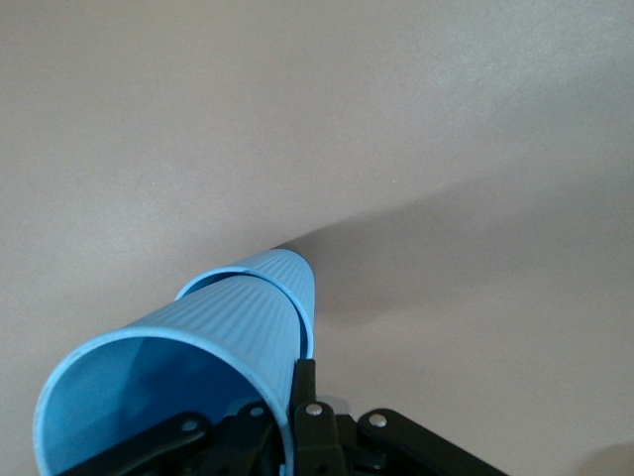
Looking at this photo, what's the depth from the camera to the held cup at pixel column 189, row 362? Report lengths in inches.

7.4 inches from the camera.

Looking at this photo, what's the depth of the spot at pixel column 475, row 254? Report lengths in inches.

11.3 inches from the camera.

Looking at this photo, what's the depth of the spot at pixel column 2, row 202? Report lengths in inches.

12.7 inches from the camera.

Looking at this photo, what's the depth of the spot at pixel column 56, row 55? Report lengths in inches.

11.4 inches from the camera.

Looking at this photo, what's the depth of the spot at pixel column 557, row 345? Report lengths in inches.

11.6 inches from the camera.

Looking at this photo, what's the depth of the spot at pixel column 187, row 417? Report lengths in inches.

4.4 inches from the camera.

